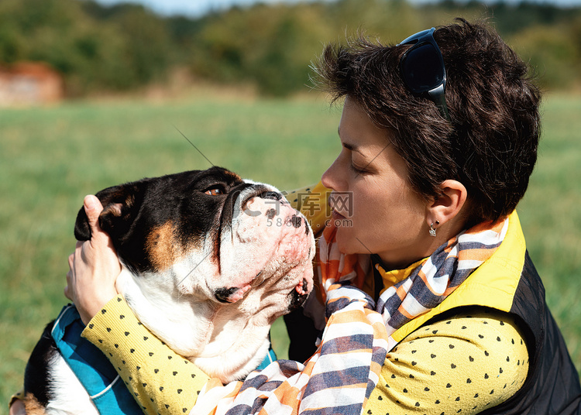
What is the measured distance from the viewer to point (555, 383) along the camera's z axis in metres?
2.21

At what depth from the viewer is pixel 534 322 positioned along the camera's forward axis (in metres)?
1.81

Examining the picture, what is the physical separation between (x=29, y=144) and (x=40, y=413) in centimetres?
1125

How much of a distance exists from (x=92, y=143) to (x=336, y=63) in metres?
11.0

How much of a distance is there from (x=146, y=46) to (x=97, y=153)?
3265 centimetres

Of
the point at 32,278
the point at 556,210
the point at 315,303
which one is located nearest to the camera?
the point at 315,303

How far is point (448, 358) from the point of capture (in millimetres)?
1738

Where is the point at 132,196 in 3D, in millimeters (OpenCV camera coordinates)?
(-703, -50, 2299)

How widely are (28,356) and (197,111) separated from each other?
17.9 m

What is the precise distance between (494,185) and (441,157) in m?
0.23

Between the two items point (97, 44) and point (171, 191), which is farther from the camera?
point (97, 44)

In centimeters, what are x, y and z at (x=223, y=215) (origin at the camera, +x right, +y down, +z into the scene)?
(-27, 3, 208)

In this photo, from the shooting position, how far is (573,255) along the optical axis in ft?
17.1

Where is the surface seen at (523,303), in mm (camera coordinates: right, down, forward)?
(817, 336, 1818)

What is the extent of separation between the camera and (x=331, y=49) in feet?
8.17

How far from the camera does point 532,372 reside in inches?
75.6

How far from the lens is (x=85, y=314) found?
210cm

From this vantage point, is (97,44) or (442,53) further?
(97,44)

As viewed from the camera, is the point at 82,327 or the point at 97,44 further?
the point at 97,44

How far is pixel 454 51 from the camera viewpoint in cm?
204

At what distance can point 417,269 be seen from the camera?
2119 millimetres

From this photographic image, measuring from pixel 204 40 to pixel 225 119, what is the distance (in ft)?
104

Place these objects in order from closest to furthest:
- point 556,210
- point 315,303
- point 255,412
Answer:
point 255,412
point 315,303
point 556,210
